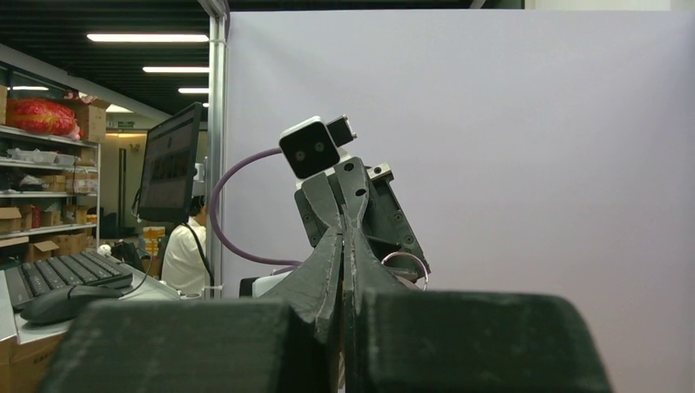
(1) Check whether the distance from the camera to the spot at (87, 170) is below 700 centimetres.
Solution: Yes
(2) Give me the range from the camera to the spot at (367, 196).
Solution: Looks like 23.8 centimetres.
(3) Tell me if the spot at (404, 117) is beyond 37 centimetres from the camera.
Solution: Yes
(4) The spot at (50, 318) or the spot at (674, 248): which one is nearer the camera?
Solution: That's the spot at (50, 318).
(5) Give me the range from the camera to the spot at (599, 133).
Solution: About 73.2 centimetres.
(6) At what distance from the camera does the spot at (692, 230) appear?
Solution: That's 72.5 centimetres.
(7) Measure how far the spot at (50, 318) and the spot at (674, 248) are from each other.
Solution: It's about 109.5 centimetres.
